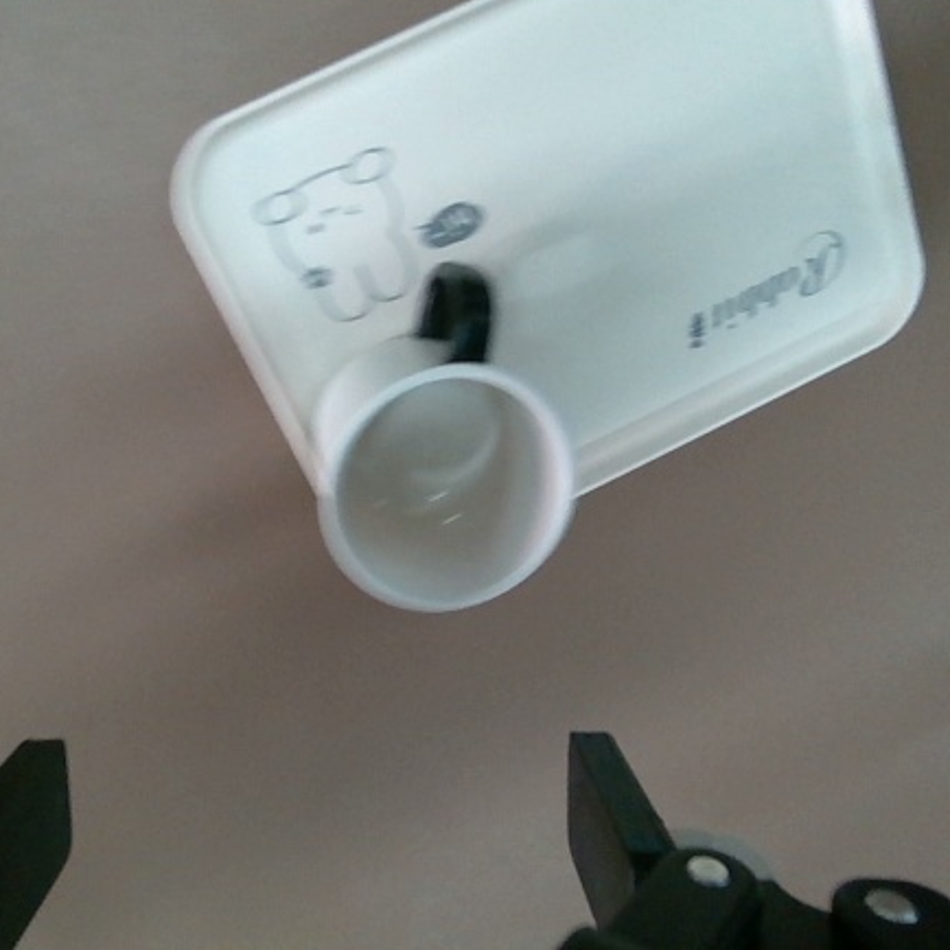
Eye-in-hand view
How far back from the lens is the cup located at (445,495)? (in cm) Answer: 39.6
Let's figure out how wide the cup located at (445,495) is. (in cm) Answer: 8.9
